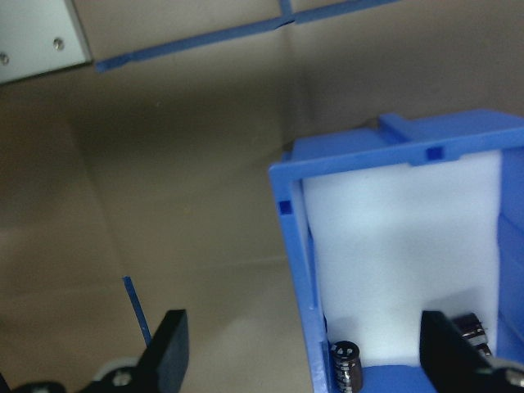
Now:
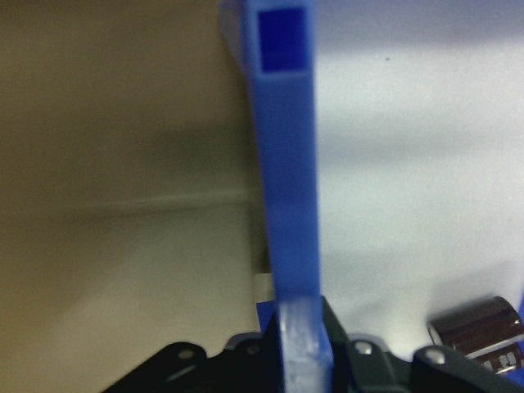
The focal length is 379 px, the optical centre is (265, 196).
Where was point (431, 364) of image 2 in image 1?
on the gripper
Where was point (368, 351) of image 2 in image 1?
on the gripper
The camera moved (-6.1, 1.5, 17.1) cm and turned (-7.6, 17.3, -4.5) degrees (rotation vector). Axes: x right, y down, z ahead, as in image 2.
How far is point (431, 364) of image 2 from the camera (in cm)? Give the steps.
Same point in image 1: it moves with the camera, so can't triangulate
Estimated depth ~ 10.1 cm
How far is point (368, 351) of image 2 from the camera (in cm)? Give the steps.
Same point in image 1: it moves with the camera, so can't triangulate
Estimated depth ~ 10.9 cm
